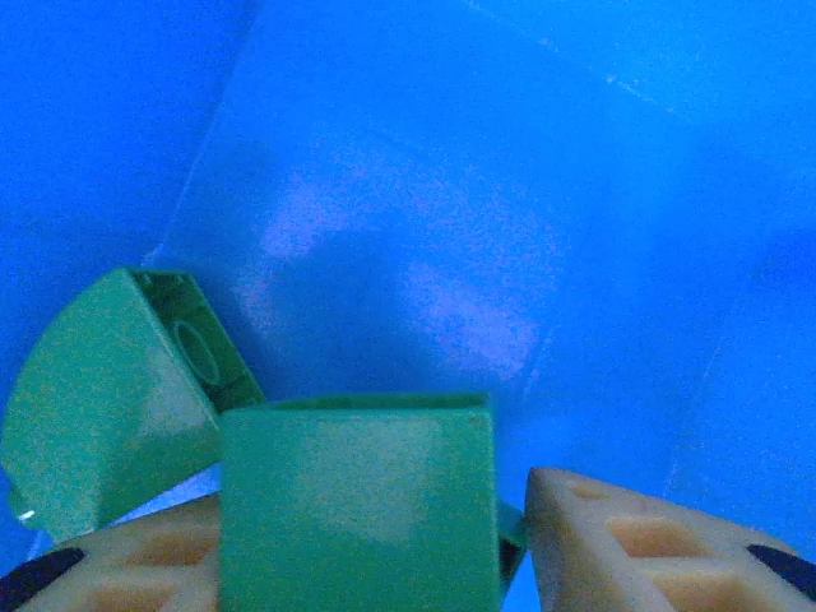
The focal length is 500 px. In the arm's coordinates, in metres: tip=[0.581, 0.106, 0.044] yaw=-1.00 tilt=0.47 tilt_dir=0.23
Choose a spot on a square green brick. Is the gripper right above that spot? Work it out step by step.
Square green brick: at (357, 504)
Where the gripper would land: (415, 495)
Offset right in the picture ≈ -0.012 m
Offset up in the picture ≈ 0.014 m
Picture right, in the arm's axes = (cos(yaw), sin(yaw)) = (cos(-1.00), sin(-1.00)) = (0.540, -0.841)
Picture up, in the arm's axes = (-sin(yaw), cos(yaw)) = (0.841, 0.540)
Move = offset right × picture right + offset up × picture up = -0.012 × (0.540, -0.841) + 0.014 × (0.841, 0.540) = (0.005, 0.018) m
New position = tip + move = (0.581, 0.106) + (0.005, 0.018) = (0.586, 0.124) m
Distance to move = √(0.005² + 0.018²) = 0.019 m
Lined up (within 0.02 m)? 0.019 < 0.02, so yes
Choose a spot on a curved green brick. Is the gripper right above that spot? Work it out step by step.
Curved green brick: at (109, 408)
Where the gripper would land: (415, 495)
Offset right in the picture ≈ -0.051 m
Offset up in the picture ≈ 0.020 m
Picture right, in the arm's axes = (cos(yaw), sin(yaw)) = (cos(-1.00), sin(-1.00)) = (0.540, -0.841)
Picture up, in the arm's axes = (-sin(yaw), cos(yaw)) = (0.841, 0.540)
Move = offset right × picture right + offset up × picture up = -0.051 × (0.540, -0.841) + 0.020 × (0.841, 0.540) = (-0.011, 0.054) m
New position = tip + move = (0.581, 0.106) + (-0.011, 0.054) = (0.570, 0.160) m
Distance to move = √((-0.011)² + 0.054²) = 0.055 m
Lined up (within 0.02 m)? 0.055 ≥ 0.02, so no
